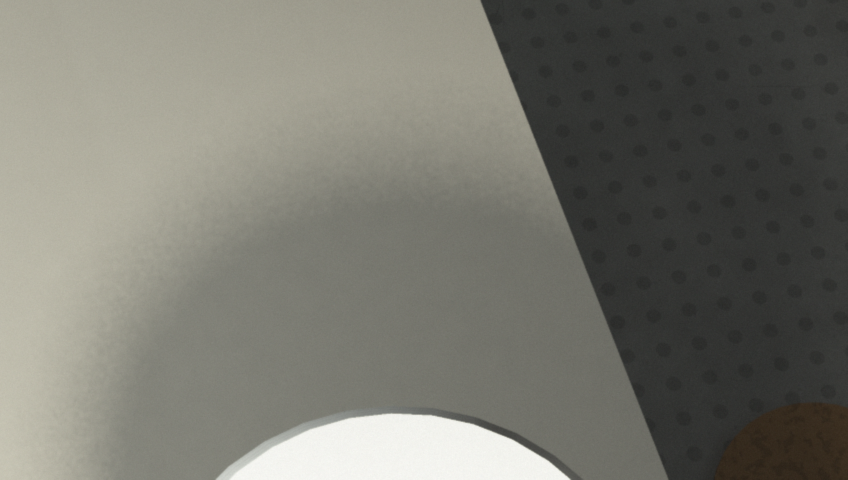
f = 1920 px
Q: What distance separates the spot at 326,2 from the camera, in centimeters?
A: Looks like 41.8 cm.
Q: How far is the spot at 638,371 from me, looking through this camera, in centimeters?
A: 84.3 cm.
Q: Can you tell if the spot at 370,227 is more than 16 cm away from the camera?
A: Yes.
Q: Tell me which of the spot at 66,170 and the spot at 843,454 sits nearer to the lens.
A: The nearer one is the spot at 66,170.
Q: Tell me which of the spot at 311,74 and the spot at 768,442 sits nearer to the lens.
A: Closer: the spot at 311,74
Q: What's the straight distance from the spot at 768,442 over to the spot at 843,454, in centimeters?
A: Estimated: 3.3 cm.
